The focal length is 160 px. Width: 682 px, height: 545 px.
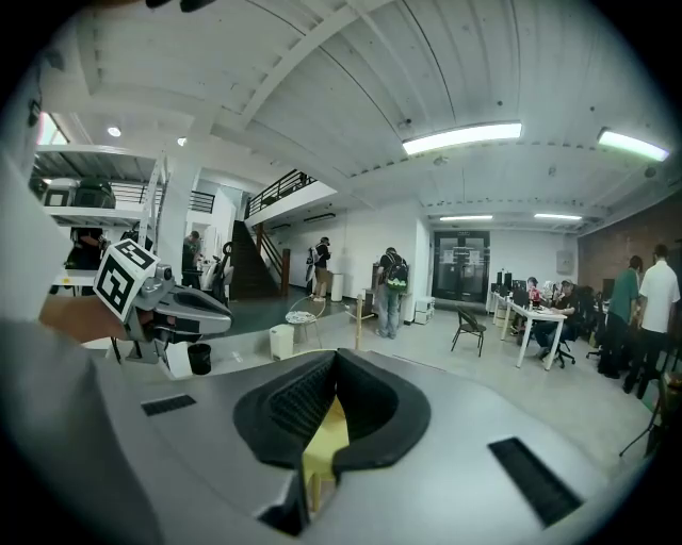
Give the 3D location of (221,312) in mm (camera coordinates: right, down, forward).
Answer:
(-174, 63, 201)

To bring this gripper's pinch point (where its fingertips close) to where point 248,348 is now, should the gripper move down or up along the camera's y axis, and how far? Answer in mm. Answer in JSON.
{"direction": "down", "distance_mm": 954}

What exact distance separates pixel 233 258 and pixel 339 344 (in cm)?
291.0

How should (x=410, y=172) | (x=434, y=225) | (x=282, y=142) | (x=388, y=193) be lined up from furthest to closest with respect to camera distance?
(x=434, y=225) → (x=388, y=193) → (x=410, y=172) → (x=282, y=142)

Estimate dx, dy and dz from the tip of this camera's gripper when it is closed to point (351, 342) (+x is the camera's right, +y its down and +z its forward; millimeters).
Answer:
(195, 1110, 2323)

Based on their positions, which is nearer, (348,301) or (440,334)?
(440,334)

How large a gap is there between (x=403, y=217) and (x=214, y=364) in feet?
13.563

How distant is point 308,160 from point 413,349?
3.298 meters

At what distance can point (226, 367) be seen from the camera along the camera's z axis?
1.402 meters

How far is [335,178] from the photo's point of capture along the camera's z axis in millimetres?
2580

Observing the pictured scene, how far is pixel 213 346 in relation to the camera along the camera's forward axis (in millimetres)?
1434

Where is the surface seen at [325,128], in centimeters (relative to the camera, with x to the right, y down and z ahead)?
(-17.4, -178.3, 162.8)

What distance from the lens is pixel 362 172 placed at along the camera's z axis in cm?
261.9

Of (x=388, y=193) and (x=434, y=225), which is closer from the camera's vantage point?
(x=388, y=193)

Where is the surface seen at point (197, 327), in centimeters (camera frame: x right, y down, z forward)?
(-18.5, 7.6, 16.2)

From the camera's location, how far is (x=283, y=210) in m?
4.229

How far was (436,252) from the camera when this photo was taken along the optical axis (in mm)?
4944

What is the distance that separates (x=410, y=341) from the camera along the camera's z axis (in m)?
2.452

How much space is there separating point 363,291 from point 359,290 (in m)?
0.124

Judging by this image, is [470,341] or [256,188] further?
[256,188]

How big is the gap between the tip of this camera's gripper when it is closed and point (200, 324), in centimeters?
18.5

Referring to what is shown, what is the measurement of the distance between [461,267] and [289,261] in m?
5.272

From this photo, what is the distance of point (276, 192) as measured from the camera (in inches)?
200.99

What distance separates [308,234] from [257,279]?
7.366 feet

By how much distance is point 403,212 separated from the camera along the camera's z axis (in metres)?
3.372

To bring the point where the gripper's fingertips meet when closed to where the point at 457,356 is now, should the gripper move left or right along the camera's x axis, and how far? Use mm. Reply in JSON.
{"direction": "right", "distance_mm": 1726}

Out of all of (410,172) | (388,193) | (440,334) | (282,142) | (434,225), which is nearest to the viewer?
(282,142)
